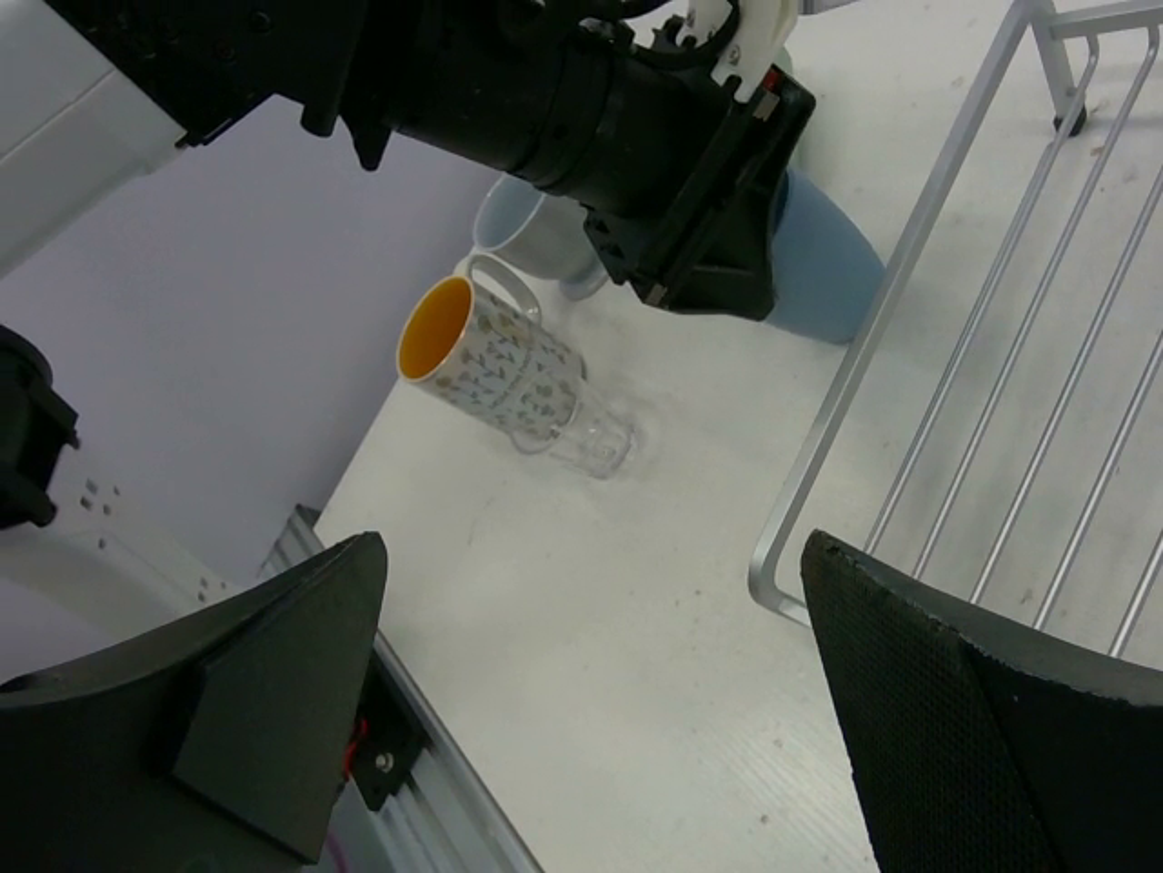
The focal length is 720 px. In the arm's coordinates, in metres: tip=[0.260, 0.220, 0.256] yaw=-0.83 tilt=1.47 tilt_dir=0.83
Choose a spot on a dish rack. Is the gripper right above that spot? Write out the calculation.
Dish rack: pixel (1020, 528)
Where the gripper would land: (967, 717)
Offset right in the image ≈ 0.043 m
Offset up in the image ≈ 0.076 m
Image right, in the arm's axes = (cos(yaw), sin(yaw)) = (cos(-0.83), sin(-0.83)) = (0.675, -0.738)
Image up, in the arm's axes = (-sin(yaw), cos(yaw)) = (0.738, 0.675)
Move = offset right * image right + offset up * image up = 0.043 * (0.675, -0.738) + 0.076 * (0.738, 0.675) = (0.085, 0.020) m
Goal = tip + move = (0.260, 0.220) + (0.085, 0.020) = (0.345, 0.240) m
Length of the move = sqrt(0.085^2 + 0.020^2) = 0.087 m
Lined up (within 0.02 m)? 0.087 >= 0.02, so no
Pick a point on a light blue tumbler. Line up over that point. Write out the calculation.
Light blue tumbler: pixel (825, 268)
Where the gripper would land: (967, 717)
Offset right in the image ≈ 0.010 m, after correcting for the viewing angle (in raw pixels, the point is left of the landing spot)
Offset up in the image ≈ 0.199 m
Image right, in the arm's axes = (cos(yaw), sin(yaw)) = (cos(-0.83), sin(-0.83)) = (0.675, -0.738)
Image up, in the arm's axes = (-sin(yaw), cos(yaw)) = (0.738, 0.675)
Move = offset right * image right + offset up * image up = 0.010 * (0.675, -0.738) + 0.199 * (0.738, 0.675) = (0.154, 0.127) m
Goal = tip + move = (0.260, 0.220) + (0.154, 0.127) = (0.414, 0.347) m
Length of the move = sqrt(0.154^2 + 0.127^2) = 0.200 m
Lined up before moving (within 0.02 m)? 0.200 >= 0.02, so no
